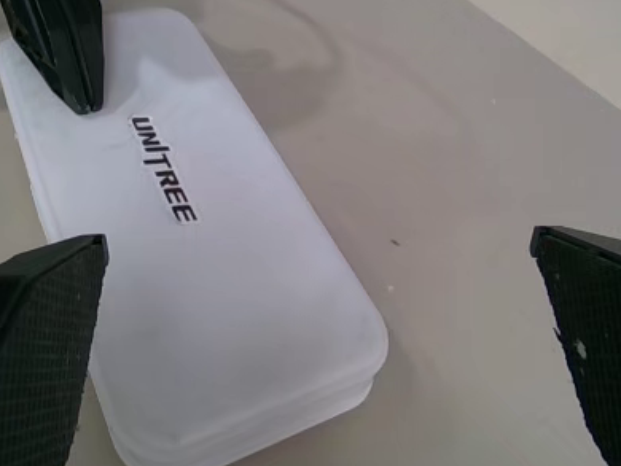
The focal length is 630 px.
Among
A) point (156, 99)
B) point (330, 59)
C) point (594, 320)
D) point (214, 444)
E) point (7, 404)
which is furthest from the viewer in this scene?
point (330, 59)

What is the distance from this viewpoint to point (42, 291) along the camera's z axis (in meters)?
0.075

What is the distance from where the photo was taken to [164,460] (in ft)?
0.541

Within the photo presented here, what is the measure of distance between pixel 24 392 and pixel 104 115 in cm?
19.2

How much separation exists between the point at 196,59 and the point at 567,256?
0.215m

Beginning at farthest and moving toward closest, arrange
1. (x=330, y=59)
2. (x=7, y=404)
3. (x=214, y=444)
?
(x=330, y=59), (x=214, y=444), (x=7, y=404)

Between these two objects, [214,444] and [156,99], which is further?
[156,99]

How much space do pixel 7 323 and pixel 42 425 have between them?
15 millimetres

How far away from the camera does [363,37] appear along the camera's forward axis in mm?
355

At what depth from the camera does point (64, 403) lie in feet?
0.268

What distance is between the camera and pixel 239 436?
176 mm

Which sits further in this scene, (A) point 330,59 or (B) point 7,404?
(A) point 330,59

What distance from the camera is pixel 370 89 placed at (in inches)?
12.81

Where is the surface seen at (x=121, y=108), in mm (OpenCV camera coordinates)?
(-76, -50, 246)

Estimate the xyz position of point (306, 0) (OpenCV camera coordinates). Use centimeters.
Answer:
(-0.2, -14.0, 36.9)

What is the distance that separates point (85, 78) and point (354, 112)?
0.433ft

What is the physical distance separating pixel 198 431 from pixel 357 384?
5.2 centimetres

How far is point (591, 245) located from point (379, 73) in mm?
262

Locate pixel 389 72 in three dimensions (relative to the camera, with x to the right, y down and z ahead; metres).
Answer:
(0.042, -0.087, 0.338)

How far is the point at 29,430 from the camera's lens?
0.070 m

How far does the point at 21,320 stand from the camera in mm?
69

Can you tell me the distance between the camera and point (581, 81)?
1.217ft

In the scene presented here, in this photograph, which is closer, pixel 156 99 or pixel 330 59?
pixel 156 99
